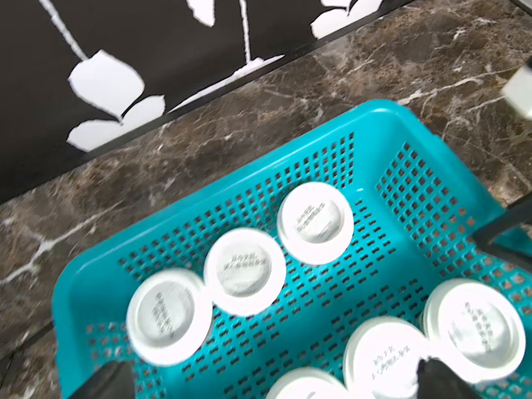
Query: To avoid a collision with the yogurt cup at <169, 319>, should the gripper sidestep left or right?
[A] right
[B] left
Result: [A]
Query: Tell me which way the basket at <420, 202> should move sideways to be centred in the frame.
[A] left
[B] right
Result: [A]
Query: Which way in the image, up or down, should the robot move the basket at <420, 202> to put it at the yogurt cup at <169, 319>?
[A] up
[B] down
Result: [B]
